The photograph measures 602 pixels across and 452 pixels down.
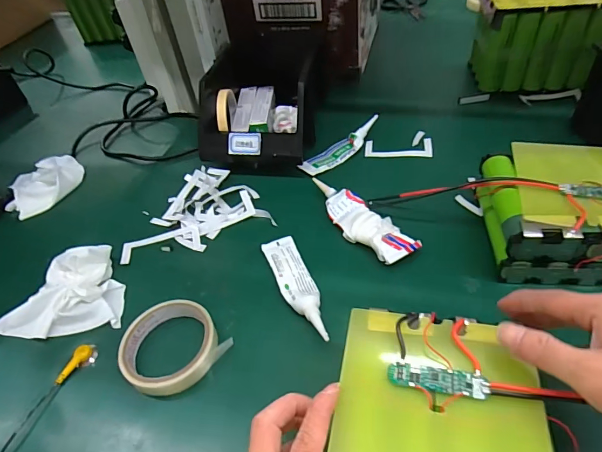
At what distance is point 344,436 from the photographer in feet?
0.86

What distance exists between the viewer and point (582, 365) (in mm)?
232

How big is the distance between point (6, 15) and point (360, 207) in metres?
1.34

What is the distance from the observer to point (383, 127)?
0.65 metres

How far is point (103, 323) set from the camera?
0.43 meters

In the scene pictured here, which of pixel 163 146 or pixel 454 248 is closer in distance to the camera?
pixel 454 248

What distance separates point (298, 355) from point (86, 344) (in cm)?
22.4

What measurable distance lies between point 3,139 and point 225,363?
2.592 ft

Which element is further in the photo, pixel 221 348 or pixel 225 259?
pixel 225 259

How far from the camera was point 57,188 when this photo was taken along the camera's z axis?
23.89 inches

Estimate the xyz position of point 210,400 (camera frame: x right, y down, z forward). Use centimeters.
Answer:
(-8.3, 16.1, 36.8)

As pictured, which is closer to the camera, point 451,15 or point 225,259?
point 225,259

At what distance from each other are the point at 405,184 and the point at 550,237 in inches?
8.90

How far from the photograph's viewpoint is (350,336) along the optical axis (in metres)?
0.31

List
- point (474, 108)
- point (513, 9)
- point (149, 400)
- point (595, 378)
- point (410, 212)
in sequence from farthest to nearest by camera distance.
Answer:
point (474, 108) → point (513, 9) → point (410, 212) → point (149, 400) → point (595, 378)

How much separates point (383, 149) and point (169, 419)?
0.45m

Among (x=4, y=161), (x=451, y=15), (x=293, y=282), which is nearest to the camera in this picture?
(x=293, y=282)

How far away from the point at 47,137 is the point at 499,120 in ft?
2.90

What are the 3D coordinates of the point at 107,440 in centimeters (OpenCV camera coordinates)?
(-17.0, 18.9, 35.3)

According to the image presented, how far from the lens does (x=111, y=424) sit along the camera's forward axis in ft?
1.19

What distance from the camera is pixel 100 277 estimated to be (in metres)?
0.47

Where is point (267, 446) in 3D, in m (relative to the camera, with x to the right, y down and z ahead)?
(-0.022, 0.147, 0.265)

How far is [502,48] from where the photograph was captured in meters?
0.63
